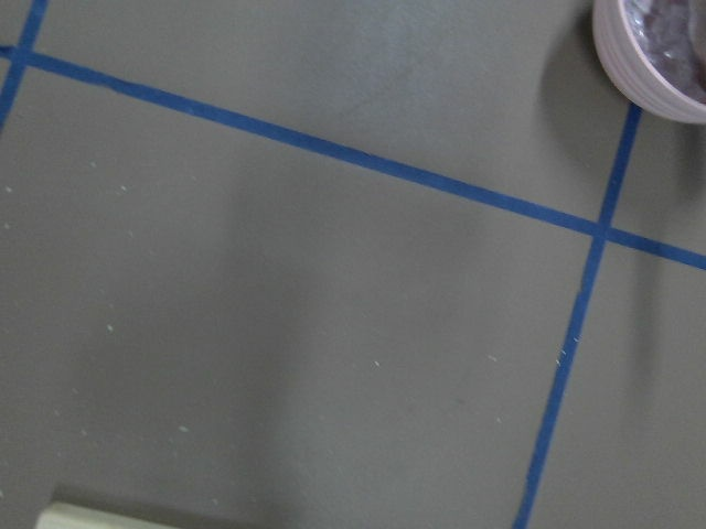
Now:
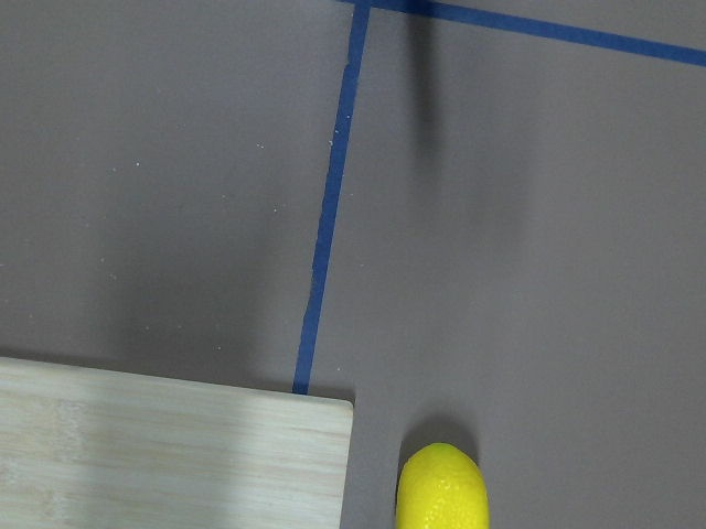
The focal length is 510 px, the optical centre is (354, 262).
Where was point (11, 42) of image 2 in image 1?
[267, 230]
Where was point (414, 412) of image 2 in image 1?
out of view
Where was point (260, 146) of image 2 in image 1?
[490, 360]
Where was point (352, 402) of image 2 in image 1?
out of view
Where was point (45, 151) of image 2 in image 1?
[286, 341]
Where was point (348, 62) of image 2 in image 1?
[579, 290]
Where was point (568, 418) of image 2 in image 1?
out of view
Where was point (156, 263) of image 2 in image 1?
[377, 463]
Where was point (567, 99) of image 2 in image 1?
out of view
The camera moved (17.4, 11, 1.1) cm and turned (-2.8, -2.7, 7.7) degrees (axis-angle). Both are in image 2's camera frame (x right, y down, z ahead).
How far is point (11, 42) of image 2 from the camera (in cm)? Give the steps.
In image 1: (267, 230)
Lens distortion: small
Corrected for the turn = (267, 230) rotated by (2.8, 2.7, -7.7) degrees = (286, 216)
Shift in x = 286 - 11 = 275 px
Pixels from centre = 286 - 354 = -68 px
Depth = (focal length * move right - pixels from centre * move ahead) / shift = (510 * 17.4 - (-68) * 1.1) / 275 = (8874 - (-74.8)) / 275 = 8948.8 / 275 = 32.5 cm
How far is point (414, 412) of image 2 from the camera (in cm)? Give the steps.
In image 1: out of view, so can't triangulate
Estimated depth: about 33.2 cm
